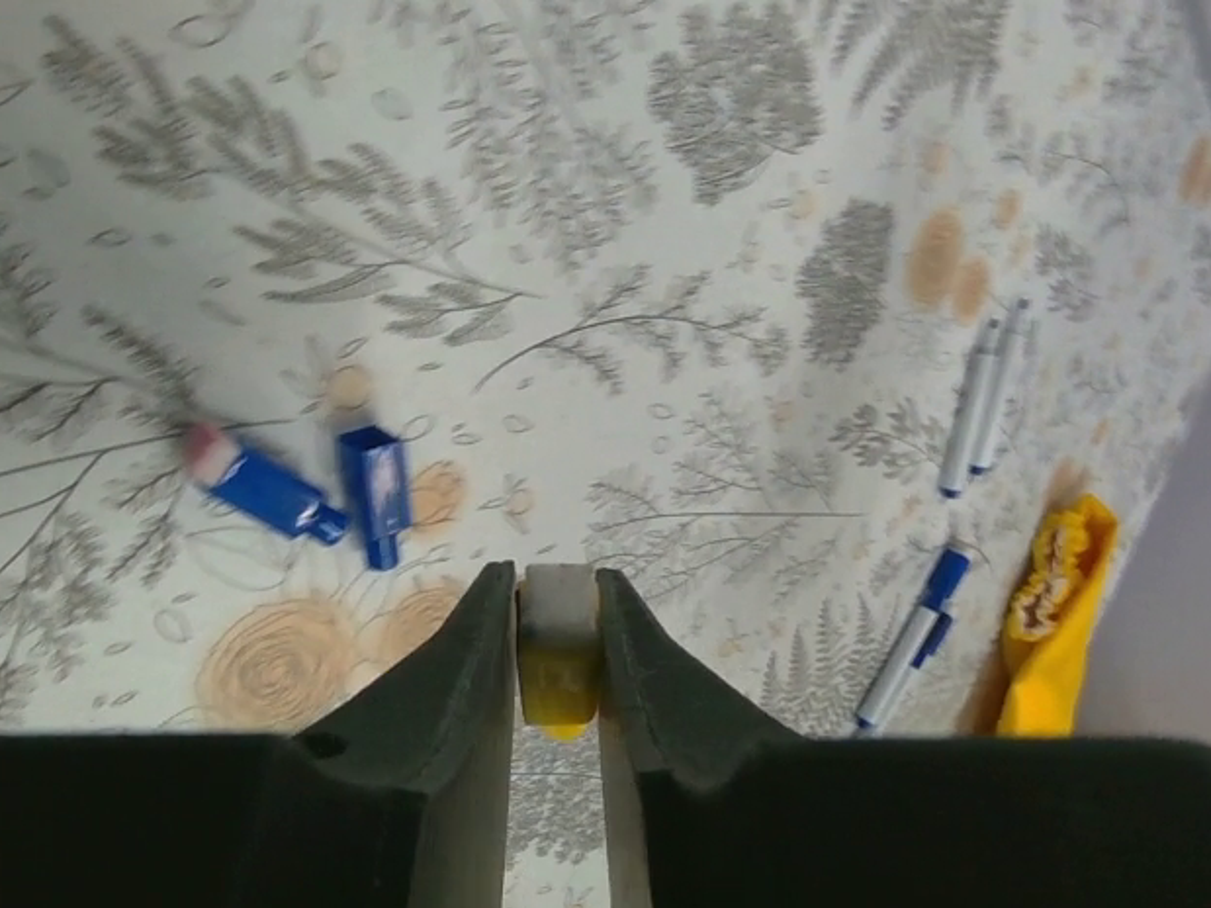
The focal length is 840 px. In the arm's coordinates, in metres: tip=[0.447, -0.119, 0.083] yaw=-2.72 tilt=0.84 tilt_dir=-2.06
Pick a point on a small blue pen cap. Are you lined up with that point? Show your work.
Small blue pen cap: at (370, 451)
Where the gripper would land if lowered vertically: (381, 480)
Error right in the image ≈ -0.001 m
Error up in the image ≈ 0.008 m
Image right, in the arm's axes = (cos(yaw), sin(yaw)) = (cos(-2.72), sin(-2.72)) = (-0.912, -0.409)
Image up, in the arm's axes = (-sin(yaw), cos(yaw)) = (0.409, -0.912)
Move = error right × image right + error up × image up = -0.001 × (-0.912, -0.409) + 0.008 × (0.409, -0.912) = (0.004, -0.007) m
New position = tip + move = (0.447, -0.119) + (0.004, -0.007) = (0.451, -0.126) m
Distance to move = √(0.004² + (-0.007)²) = 0.008 m
Lined up (within 0.02 m)? 0.008 < 0.02, so yes
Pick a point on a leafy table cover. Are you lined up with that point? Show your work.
Leafy table cover: at (619, 235)
Where the gripper would land if lowered vertically: (381, 480)
Error right in the image ≈ 0.082 m
Error up in the image ≈ 0.048 m
Image right, in the arm's axes = (cos(yaw), sin(yaw)) = (cos(-2.72), sin(-2.72)) = (-0.912, -0.409)
Image up, in the arm's axes = (-sin(yaw), cos(yaw)) = (0.409, -0.912)
Move = error right × image right + error up × image up = 0.082 × (-0.912, -0.409) + 0.048 × (0.409, -0.912) = (-0.055, -0.077) m
New position = tip + move = (0.447, -0.119) + (-0.055, -0.077) = (0.392, -0.196) m
Distance to move = √((-0.055)² + (-0.077)²) = 0.095 m
Lined up (within 0.02 m)? 0.095 ≥ 0.02, so no
